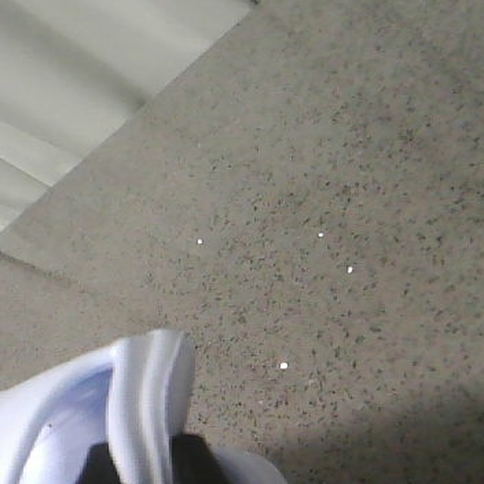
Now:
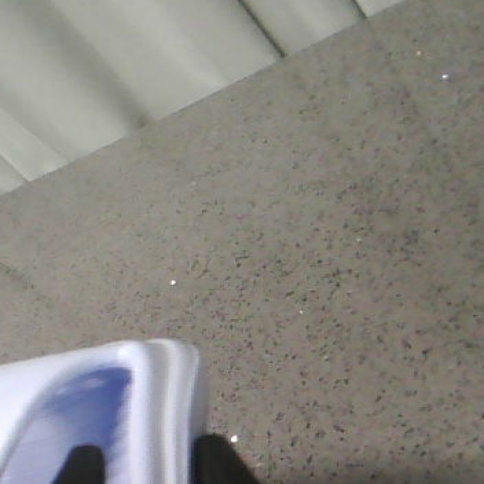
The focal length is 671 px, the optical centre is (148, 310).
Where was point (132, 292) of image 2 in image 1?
[166, 260]
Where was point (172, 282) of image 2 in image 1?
[199, 241]
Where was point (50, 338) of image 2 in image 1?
[102, 323]
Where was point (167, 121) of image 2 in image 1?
[163, 94]
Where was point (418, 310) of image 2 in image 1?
[426, 202]
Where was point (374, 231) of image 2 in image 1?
[372, 141]
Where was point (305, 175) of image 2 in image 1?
[300, 107]
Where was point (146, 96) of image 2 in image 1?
[138, 76]
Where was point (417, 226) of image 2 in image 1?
[410, 125]
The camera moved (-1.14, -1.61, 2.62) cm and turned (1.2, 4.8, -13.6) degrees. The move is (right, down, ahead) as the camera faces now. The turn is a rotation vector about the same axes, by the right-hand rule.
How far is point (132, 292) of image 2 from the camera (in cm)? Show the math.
In image 1: (166, 260)
Lens distortion: small
Corrected for the turn = (166, 260) rotated by (-1.2, -4.8, 13.6) degrees = (120, 273)
Disparity in y = 273 - 292 = -19 px
Pixels from centre = 273 - 310 = -37 px
Depth = (focal length * move down - pixels from centre * move ahead) / disparity = (671 * (-1.61) - (-37) * 2.62) / (-19) = (-1080.31 - (-96.94)) / (-19) = -983.37 / (-19) = 51.8 cm
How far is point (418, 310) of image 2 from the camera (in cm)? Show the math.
In image 1: (426, 202)
Lens distortion: small
Corrected for the turn = (426, 202) rotated by (-1.2, -4.8, 13.6) degrees = (377, 279)
Disparity in x = 377 - 418 = -41 px
Pixels from centre = 377 - 148 = 229 px
Depth = (focal length * move right - pixels from centre * move ahead) / disparity = (671 * (-1.14) - 229 * 2.62) / (-41) = (-764.94 - 599.98) / (-41) = -1364.92 / (-41) = 33.3 cm
